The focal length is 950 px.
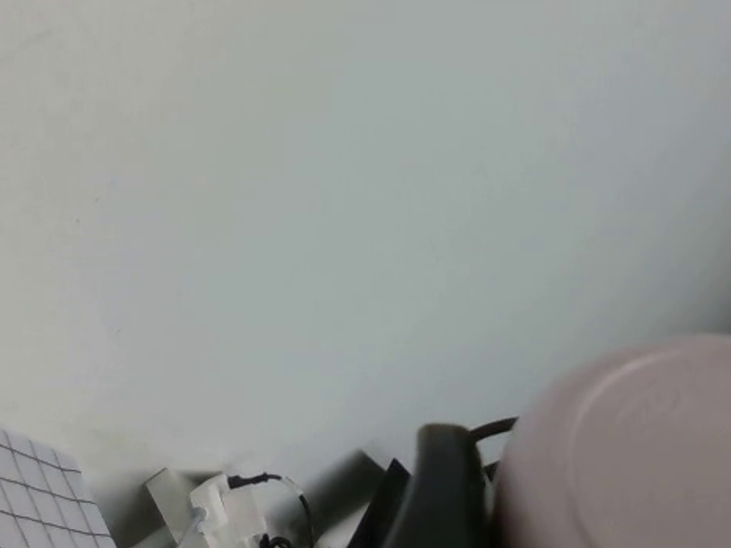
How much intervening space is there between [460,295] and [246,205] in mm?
602

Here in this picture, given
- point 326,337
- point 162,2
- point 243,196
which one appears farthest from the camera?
point 326,337

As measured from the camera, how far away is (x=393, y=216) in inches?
46.68

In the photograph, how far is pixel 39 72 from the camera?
68.5 centimetres

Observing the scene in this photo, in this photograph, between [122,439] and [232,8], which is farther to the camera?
[122,439]

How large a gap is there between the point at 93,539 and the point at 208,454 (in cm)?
30.8

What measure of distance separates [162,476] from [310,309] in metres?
0.443

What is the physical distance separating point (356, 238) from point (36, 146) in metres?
0.505

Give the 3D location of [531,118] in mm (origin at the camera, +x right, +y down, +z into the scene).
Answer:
(209, -196, 1193)

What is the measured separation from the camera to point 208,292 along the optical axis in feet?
3.541

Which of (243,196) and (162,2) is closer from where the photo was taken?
(162,2)

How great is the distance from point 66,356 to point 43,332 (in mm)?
73

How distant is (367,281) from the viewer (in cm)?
129.1

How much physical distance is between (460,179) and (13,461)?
625mm

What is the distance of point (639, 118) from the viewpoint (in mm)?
1388

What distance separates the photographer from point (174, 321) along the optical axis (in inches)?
42.84

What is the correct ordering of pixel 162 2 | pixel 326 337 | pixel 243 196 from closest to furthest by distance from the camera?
pixel 162 2 → pixel 243 196 → pixel 326 337

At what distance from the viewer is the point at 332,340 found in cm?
137.5

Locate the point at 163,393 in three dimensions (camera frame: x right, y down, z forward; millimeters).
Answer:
(-258, 153, 1224)

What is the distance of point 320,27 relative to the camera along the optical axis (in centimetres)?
83.0

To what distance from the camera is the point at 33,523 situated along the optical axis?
102.0 centimetres

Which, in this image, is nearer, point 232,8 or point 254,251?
point 232,8

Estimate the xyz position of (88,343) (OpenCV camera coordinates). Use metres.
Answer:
(-0.296, 0.074, 1.024)
